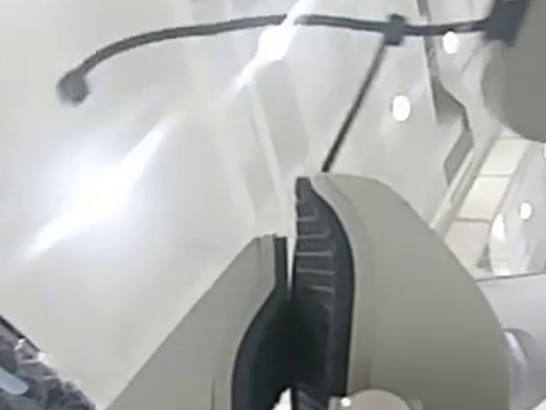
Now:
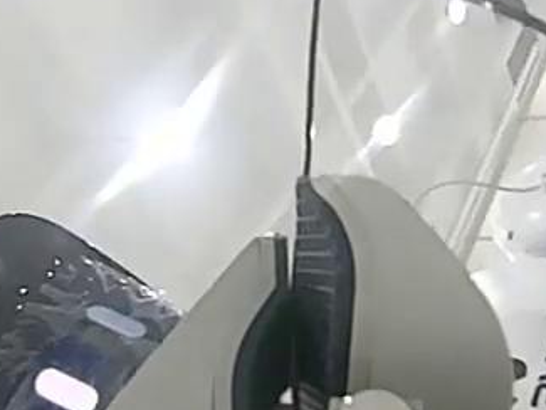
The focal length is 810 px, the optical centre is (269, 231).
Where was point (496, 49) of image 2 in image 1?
[434, 149]
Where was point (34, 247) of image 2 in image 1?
out of view
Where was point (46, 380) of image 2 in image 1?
out of view
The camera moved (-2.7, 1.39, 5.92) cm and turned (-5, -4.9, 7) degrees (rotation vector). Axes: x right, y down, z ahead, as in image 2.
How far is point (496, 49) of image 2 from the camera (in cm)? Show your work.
Match in image 1: (434, 149)
Lens distortion: small
With the camera's turn undone = (434, 149) rotated by (5, 4.9, -7) degrees = (494, 50)
Disparity in x = 494 - 496 = -2 px, too small to triangulate
Estimated depth ~ 644.8 cm
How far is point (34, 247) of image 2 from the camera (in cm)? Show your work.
Match in image 1: out of view, so can't triangulate
Estimated depth ~ 48.6 cm
